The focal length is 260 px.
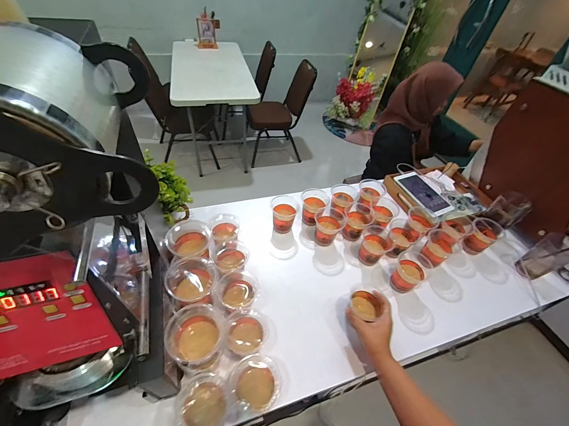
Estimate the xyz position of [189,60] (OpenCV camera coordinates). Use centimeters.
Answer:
(-79.3, -128.0, 218.9)

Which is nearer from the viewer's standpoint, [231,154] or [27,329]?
[27,329]

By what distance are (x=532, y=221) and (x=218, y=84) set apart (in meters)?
1.89

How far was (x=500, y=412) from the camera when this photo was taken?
124.1cm

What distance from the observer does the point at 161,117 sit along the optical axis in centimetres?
206.6

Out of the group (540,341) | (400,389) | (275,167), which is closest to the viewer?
(400,389)

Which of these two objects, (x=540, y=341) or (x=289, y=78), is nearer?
(x=540, y=341)

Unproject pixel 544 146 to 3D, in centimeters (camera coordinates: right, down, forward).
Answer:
(83.5, -21.3, 84.0)

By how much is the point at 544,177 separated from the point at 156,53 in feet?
9.32

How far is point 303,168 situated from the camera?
7.919ft

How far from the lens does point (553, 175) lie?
86.5 centimetres

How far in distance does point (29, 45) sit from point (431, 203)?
1074mm

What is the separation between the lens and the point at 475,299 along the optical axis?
0.73 metres

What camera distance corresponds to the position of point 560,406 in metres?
1.30

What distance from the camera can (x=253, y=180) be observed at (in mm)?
2395

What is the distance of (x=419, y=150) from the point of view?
4.586ft

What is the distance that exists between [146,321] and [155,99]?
203.5 centimetres

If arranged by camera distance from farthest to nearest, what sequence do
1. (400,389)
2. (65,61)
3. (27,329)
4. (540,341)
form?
(540,341) → (400,389) → (27,329) → (65,61)

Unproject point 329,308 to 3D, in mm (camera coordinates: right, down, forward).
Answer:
(116, 246, 674)

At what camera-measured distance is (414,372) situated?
4.402ft

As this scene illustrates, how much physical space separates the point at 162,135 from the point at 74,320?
2.60 m

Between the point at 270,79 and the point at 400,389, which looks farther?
the point at 270,79

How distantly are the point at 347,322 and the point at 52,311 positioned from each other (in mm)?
574
